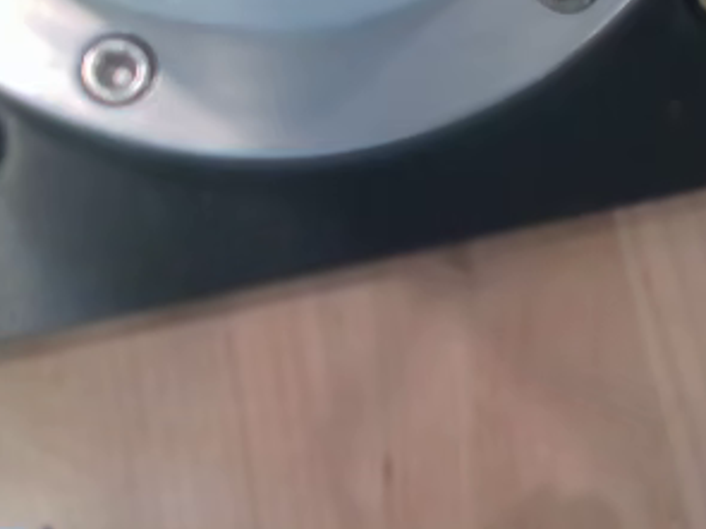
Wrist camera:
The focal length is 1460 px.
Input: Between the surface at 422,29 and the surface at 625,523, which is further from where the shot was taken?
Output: The surface at 625,523.
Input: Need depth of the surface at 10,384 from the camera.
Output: About 18.7 centimetres.
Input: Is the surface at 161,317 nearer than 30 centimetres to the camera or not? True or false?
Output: True.
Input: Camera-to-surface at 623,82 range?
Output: About 17.1 centimetres.
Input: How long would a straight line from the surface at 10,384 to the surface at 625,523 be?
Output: About 7.8 centimetres.
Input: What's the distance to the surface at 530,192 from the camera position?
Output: About 17.8 centimetres.
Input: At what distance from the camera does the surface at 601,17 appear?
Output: About 16.7 centimetres.
